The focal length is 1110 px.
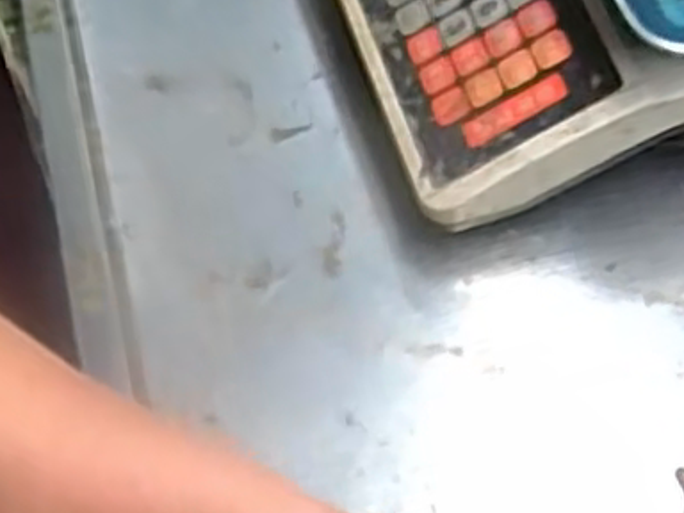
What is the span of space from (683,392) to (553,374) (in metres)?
0.06

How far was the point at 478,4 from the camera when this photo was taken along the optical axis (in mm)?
504

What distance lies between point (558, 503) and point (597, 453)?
0.091 feet

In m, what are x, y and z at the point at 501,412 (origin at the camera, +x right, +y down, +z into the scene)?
(0.068, 0.067, 0.474)

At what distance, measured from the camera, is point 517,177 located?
18.57 inches

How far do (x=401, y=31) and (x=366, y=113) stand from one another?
0.05m

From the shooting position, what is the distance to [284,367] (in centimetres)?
49.0

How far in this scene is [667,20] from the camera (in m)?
0.45

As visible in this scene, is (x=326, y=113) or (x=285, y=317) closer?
(x=285, y=317)

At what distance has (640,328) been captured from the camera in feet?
1.60

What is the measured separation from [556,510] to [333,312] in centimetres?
13.1

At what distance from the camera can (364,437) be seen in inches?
18.58

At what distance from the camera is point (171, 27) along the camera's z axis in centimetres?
58.8

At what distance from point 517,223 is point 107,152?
0.646 feet

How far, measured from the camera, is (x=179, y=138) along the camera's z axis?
0.55 meters

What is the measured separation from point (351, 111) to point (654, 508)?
0.24m

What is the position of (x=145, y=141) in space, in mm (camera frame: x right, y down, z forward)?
(-94, -55, 549)

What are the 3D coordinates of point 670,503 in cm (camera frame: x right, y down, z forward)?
(13.6, 10.2, 44.9)

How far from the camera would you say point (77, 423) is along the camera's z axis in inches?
14.15

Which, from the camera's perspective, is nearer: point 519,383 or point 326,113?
point 519,383
